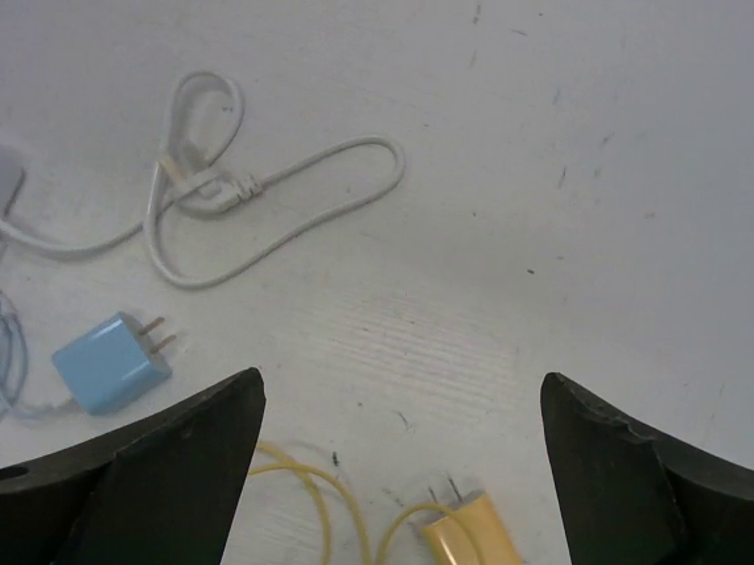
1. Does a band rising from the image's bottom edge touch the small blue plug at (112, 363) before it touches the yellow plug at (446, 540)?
no
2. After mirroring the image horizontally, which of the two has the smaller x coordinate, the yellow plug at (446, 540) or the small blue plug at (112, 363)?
the yellow plug
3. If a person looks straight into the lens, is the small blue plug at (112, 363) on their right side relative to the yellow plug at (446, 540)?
yes
